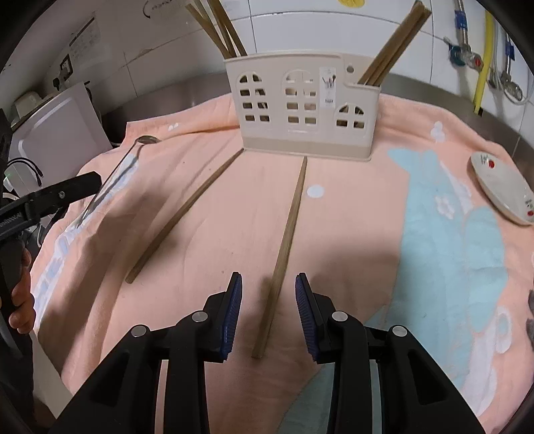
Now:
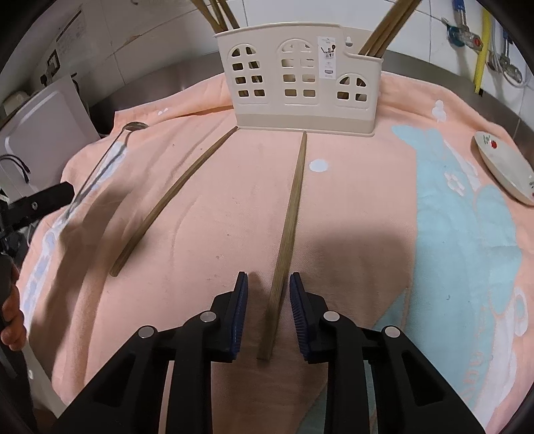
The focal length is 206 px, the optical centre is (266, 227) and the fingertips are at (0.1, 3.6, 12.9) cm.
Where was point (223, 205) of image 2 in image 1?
[228, 225]
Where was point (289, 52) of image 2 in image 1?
[293, 82]
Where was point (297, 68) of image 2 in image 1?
[299, 97]
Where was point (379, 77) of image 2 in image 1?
[378, 103]
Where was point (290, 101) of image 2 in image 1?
[292, 127]
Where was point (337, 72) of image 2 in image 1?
[337, 102]
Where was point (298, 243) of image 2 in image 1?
[290, 263]
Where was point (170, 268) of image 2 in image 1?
[180, 280]
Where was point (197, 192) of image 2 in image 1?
[205, 213]
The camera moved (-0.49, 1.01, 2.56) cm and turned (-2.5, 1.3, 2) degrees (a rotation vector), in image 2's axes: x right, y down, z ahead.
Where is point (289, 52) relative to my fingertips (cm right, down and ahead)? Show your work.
In image 1: (293, 82)
Lens distortion: too large to triangulate
Depth by eye ≈ 15.9 cm
Right of the camera ≈ 2.5 cm
Down from the camera ≈ -18.5 cm
From the fingertips = (right, down, depth) - fingertips = (2.5, -18.5, 15.9) - (0.1, 3.6, 12.9) = (2.4, -22.1, 3.0) cm
Would closing now pinch that exact spot? no
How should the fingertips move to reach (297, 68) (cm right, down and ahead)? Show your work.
In image 1: (299, 97)
Lens distortion: too large to triangulate
Depth by eye ≈ 17.4 cm
Right of the camera ≈ 3.4 cm
Down from the camera ≈ -17.3 cm
From the fingertips = (right, down, depth) - fingertips = (3.4, -17.3, 17.4) - (0.1, 3.6, 12.9) = (3.3, -20.9, 4.5) cm
Would closing now pinch that exact spot? no
